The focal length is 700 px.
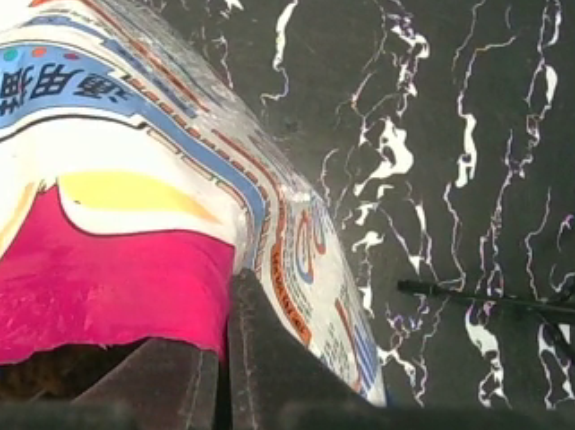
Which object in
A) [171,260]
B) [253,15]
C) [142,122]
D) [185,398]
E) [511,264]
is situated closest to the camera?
[185,398]

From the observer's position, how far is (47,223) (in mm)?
146

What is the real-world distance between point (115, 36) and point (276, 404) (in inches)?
5.10

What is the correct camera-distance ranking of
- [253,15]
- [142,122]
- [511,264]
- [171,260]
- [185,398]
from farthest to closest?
[511,264]
[253,15]
[142,122]
[171,260]
[185,398]

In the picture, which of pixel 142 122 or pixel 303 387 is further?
pixel 142 122

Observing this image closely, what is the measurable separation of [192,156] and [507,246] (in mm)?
387

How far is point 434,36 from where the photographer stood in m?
0.498

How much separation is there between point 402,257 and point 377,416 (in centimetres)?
45.4

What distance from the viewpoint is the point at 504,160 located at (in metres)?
0.504

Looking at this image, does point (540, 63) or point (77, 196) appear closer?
point (77, 196)

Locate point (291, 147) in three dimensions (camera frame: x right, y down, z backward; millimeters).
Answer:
(2, -45, -470)

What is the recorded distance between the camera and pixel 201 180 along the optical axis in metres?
0.153

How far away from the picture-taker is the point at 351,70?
1.582 feet

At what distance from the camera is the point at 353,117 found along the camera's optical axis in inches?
18.91

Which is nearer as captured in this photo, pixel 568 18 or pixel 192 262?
pixel 192 262

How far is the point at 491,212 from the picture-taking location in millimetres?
499

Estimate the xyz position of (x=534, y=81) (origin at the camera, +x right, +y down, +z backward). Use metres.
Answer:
(0.176, -0.096, -0.514)

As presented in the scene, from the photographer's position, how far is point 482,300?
1.606ft

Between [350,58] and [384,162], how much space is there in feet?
0.245

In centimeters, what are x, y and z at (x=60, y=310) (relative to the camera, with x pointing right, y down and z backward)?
(-4.3, 1.8, -13.2)

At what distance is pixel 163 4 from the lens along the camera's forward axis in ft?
1.492

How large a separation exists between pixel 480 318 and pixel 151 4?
306 millimetres

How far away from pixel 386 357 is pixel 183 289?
1.210 ft
